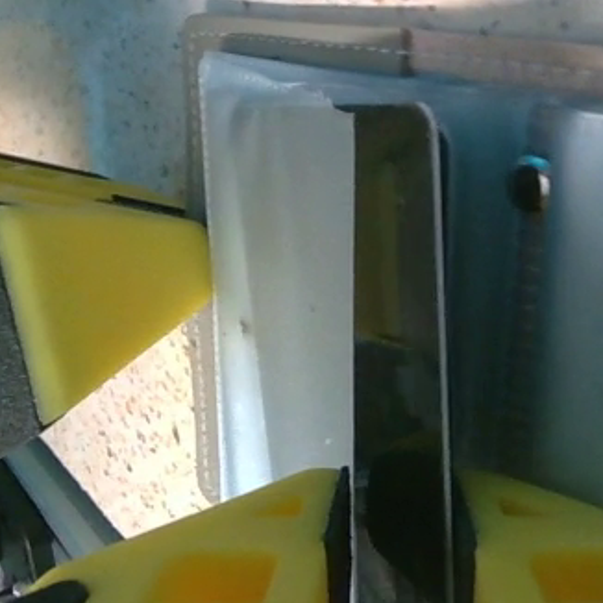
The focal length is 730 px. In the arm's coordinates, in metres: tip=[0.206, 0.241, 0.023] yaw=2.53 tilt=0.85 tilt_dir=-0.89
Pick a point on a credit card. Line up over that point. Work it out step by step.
Credit card: pixel (394, 306)
Where the gripper would land: (398, 505)
Error right in the picture ≈ 0.002 m
Error up in the picture ≈ 0.028 m
Picture right, in the arm's axes = (cos(yaw), sin(yaw)) = (cos(2.53), sin(2.53)) = (-0.819, 0.574)
Picture up, in the arm's axes = (-sin(yaw), cos(yaw)) = (-0.574, -0.819)
Move = error right × picture right + error up × picture up = 0.002 × (-0.819, 0.574) + 0.028 × (-0.574, -0.819) = (-0.018, -0.022) m
New position = tip + move = (0.206, 0.241) + (-0.018, -0.022) = (0.188, 0.219) m
Distance to move = √((-0.018)² + (-0.022)²) = 0.028 m
Lined up to begin with (within 0.02 m)? 0.028 ≥ 0.02, so no
